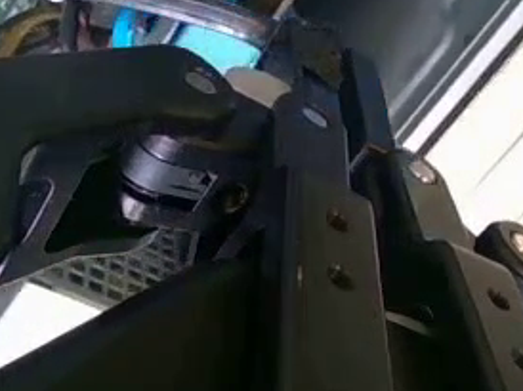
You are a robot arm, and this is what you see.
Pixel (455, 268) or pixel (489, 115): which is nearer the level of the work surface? Of pixel (455, 268) and pixel (489, 115), pixel (489, 115) is lower.
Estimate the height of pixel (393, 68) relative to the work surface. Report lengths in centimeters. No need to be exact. Pixel (393, 68) is 13 cm above the work surface.
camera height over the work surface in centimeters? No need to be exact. The lens's height over the work surface is 33 cm.
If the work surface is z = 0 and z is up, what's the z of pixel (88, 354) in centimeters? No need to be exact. Measured up from the work surface, pixel (88, 354) is at 28 cm.
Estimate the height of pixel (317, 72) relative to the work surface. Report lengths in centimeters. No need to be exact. Relative to the work surface, the height of pixel (317, 72) is 21 cm.
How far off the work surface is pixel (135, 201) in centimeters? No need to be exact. Pixel (135, 201) is 24 cm above the work surface.
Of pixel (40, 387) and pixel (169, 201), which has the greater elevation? Of pixel (40, 387) and pixel (169, 201), pixel (40, 387) is higher.
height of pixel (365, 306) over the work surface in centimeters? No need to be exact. Measured up from the work surface, pixel (365, 306) is at 27 cm.
